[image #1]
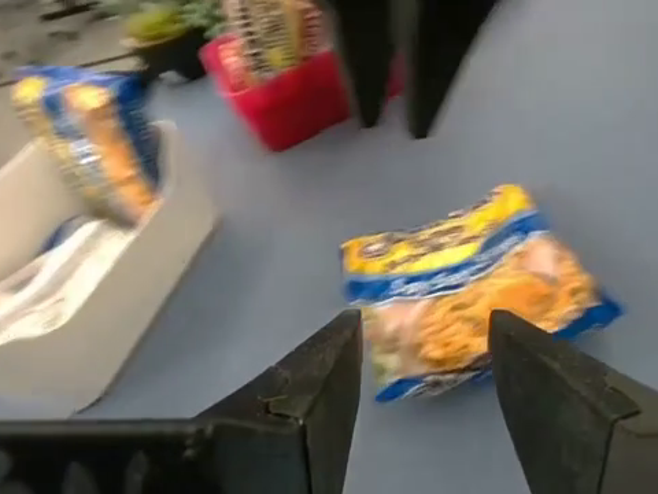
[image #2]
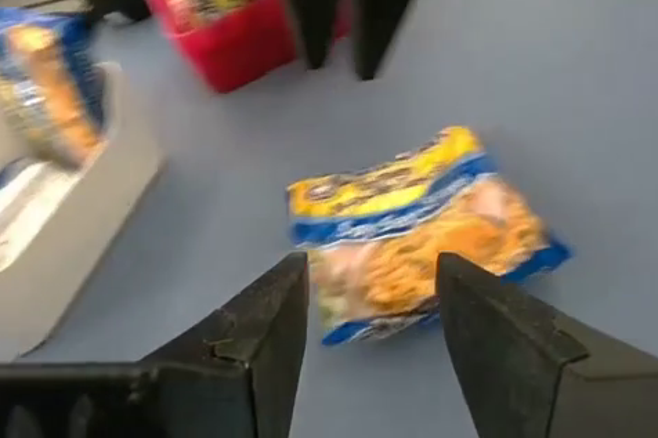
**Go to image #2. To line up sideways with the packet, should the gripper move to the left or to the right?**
Left.

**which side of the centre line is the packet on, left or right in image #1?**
Left.

